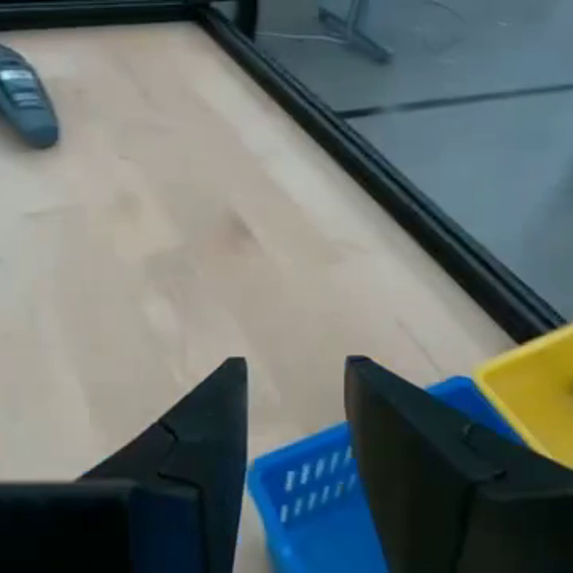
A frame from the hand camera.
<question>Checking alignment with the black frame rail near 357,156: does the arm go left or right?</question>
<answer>For the black frame rail near 357,156, it's right.</answer>
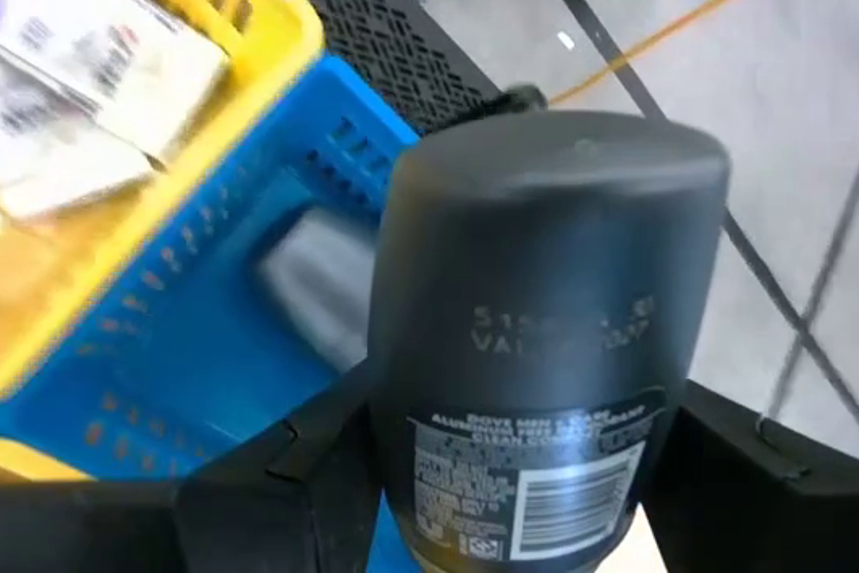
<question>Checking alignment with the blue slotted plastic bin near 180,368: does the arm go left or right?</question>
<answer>For the blue slotted plastic bin near 180,368, it's left.</answer>
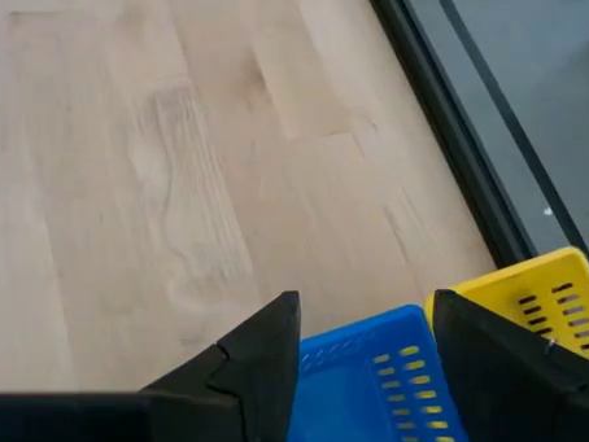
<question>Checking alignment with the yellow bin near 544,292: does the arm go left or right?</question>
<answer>For the yellow bin near 544,292, it's right.</answer>
